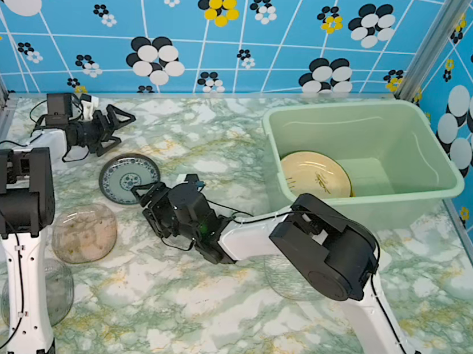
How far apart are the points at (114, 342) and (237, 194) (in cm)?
42.6
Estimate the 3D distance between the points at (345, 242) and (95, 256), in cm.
54.7
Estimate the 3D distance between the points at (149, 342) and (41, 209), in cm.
36.4
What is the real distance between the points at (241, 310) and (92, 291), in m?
0.308
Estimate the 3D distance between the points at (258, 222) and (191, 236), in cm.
18.9
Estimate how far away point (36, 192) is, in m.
0.658
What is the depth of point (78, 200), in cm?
101.8
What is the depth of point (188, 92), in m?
1.274
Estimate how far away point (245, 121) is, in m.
1.175
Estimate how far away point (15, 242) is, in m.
0.652
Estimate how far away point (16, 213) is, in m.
0.651
